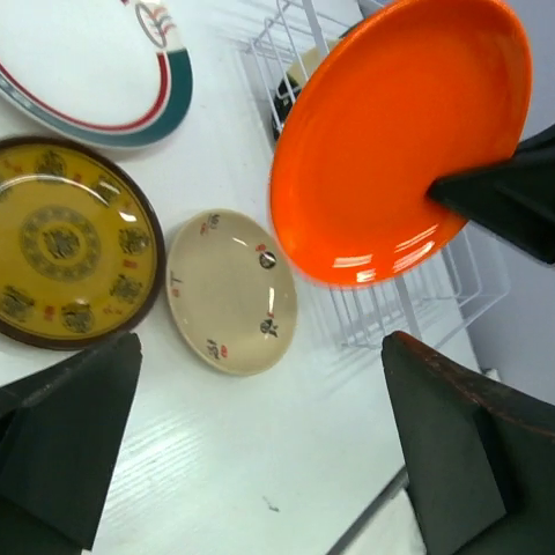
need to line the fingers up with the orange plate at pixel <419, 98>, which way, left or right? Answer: Right
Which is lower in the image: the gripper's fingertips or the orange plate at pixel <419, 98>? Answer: The gripper's fingertips
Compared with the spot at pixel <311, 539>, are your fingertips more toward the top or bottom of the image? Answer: Top
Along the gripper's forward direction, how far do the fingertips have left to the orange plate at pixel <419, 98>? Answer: 0.12 m
